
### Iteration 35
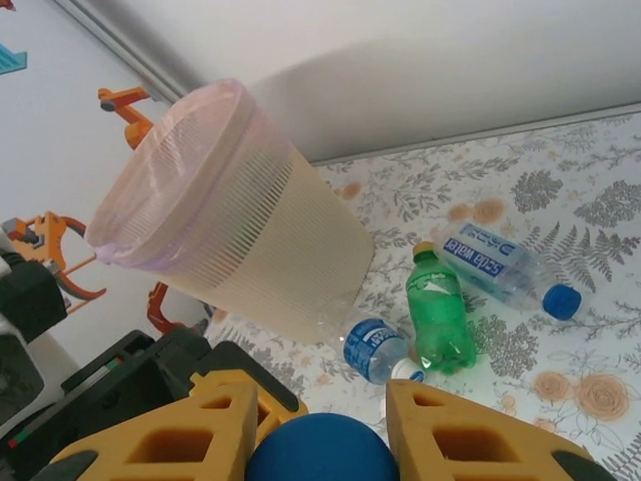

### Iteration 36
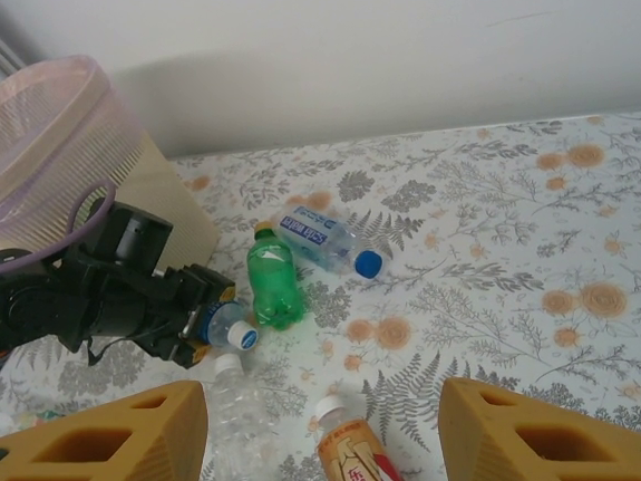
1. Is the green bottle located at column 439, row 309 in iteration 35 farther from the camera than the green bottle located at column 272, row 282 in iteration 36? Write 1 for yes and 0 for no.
0
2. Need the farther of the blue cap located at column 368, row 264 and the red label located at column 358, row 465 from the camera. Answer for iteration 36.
blue cap
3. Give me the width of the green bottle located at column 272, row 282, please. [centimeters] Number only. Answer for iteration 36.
6.4
